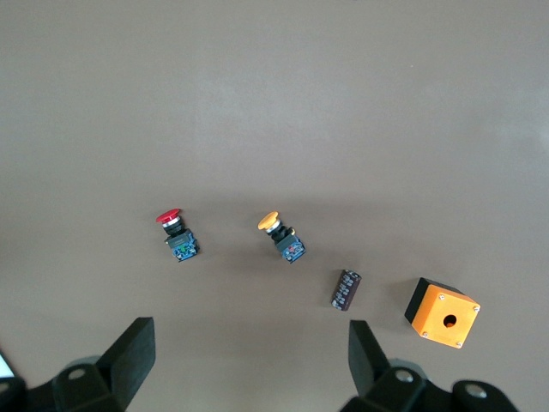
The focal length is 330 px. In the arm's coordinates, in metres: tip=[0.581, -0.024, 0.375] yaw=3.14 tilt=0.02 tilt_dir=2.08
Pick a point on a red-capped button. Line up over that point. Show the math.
Red-capped button: pixel (170, 215)
Spot straight below the gripper: (264, 212)
Gap right in the image: about -0.144 m
Gap up in the image: about 0.003 m
Image right, in the arm's axes = (cos(yaw), sin(yaw)) = (cos(3.14), sin(3.14)) = (-1.000, 0.002)
Image up, in the arm's axes = (-sin(yaw), cos(yaw)) = (-0.002, -1.000)
Move = gap right * image right + gap up * image up = -0.144 * (-1.000, 0.002) + 0.003 * (-0.002, -1.000) = (0.144, -0.003) m
New position = tip + move = (0.581, -0.024) + (0.144, -0.003) = (0.725, -0.027) m
Length of the move = sqrt(0.144^2 + (-0.003)^2) = 0.144 m
Lined up before the move (within 0.02 m)? 0.144 >= 0.02, so no
